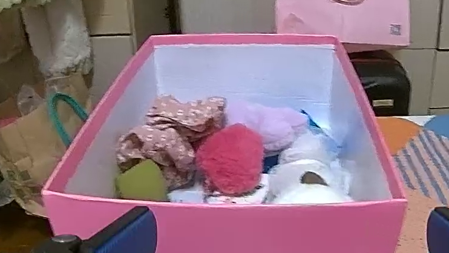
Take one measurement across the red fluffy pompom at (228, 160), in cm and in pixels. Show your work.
Real size ≈ 5.8 cm
Opposite edges: (195, 160), (263, 160)
Size in pixels = 263 − 195 = 68 px
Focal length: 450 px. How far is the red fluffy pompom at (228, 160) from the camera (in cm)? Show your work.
Distance = focal length × real size ÷ size in pixels = 450 × 5.8 ÷ 68 = 38.4 cm
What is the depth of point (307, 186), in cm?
28.0
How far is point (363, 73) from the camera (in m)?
1.027
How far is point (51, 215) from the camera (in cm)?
22.7
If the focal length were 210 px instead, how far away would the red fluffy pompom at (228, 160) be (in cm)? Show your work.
Distance = focal length × real size ÷ size in pixels = 210 × 5.8 ÷ 68 = 17.9 cm
